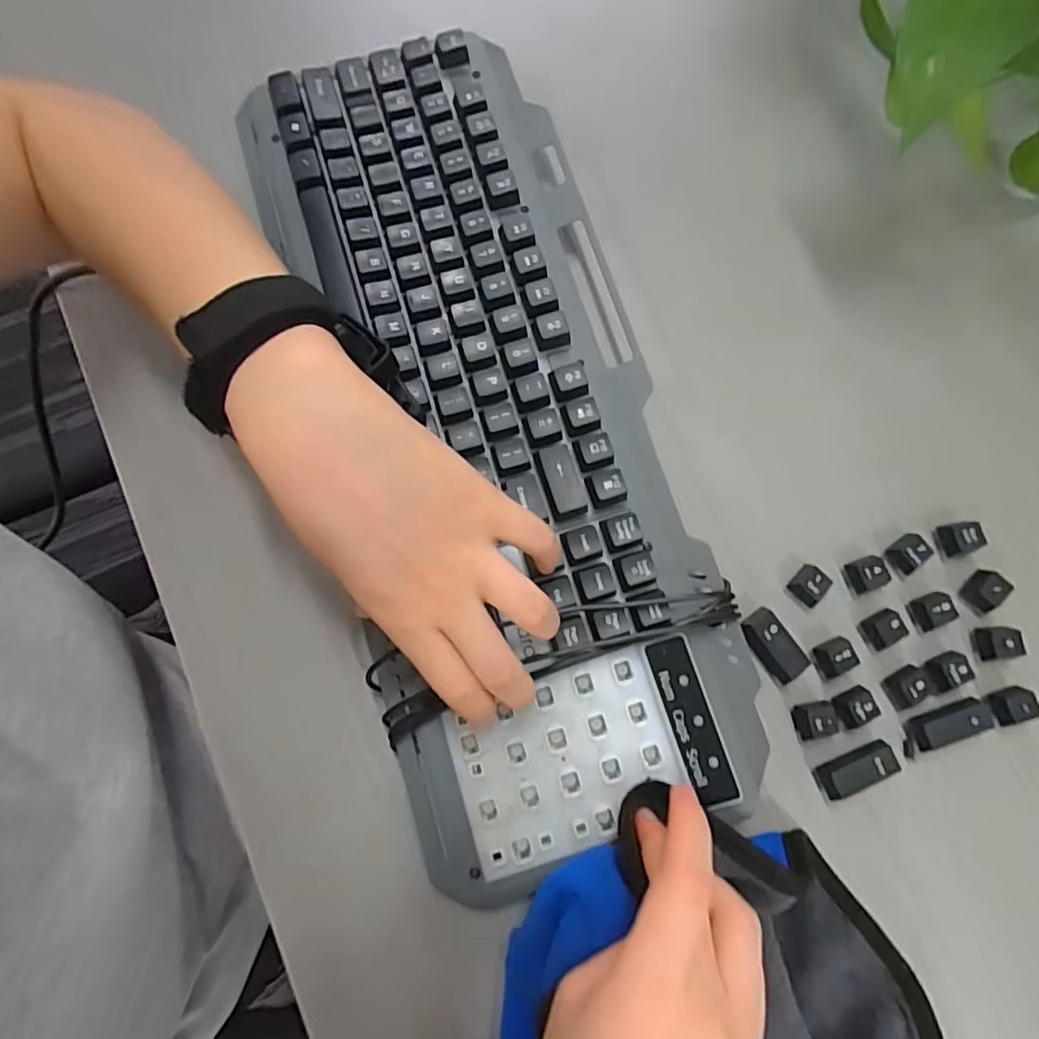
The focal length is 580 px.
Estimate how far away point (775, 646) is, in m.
0.28
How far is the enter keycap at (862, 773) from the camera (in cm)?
26.8
